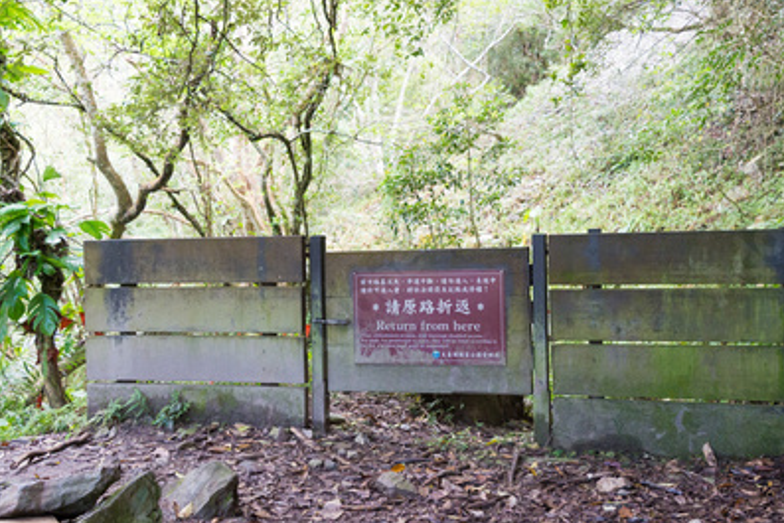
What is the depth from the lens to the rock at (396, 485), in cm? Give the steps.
Opposite edges: (375, 483), (416, 487)
True span across the line of sight ≈ 26.5 cm
Span in the image = √((416 - 375)² + (487 - 483)²) = 41 px
Focal length ≈ 660 px
Depth = focal length · true span / span in the image = 660 · 26.5 / 41 = 426.6 cm
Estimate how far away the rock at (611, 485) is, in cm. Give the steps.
Opposite edges: (595, 485), (628, 485)
True span across the line of sight ≈ 21.1 cm
Span in the image = 628 - 595 = 33 px
Depth = focal length · true span / span in the image = 660 · 21.1 / 33 = 422.0 cm
